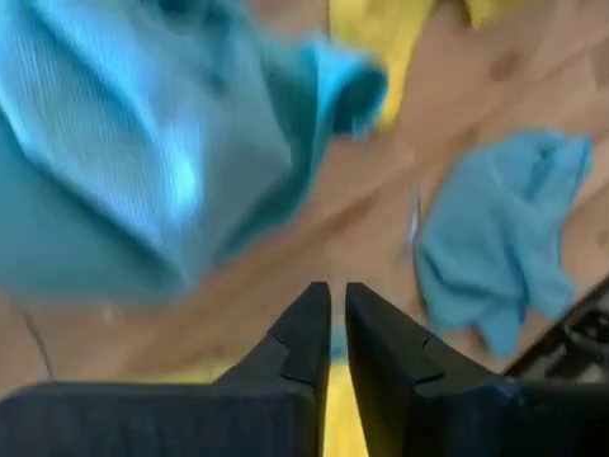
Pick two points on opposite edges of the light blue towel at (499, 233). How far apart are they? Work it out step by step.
Actual size: about 17.3 cm
Endpoints: (486, 340), (512, 135)
Size in pixels = sqrt((512 - 486)^2 + (340 - 135)^2) = 207 px
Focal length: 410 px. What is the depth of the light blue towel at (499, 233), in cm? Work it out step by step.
Depth = focal length * actual size / size in pixels = 410 * 17.3 / 207 = 34.3 cm
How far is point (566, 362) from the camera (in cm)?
39.0
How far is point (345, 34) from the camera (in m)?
0.264
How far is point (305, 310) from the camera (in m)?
0.086
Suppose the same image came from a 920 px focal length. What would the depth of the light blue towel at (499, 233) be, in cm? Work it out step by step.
Depth = focal length * actual size / size in pixels = 920 * 17.3 / 207 = 76.9 cm
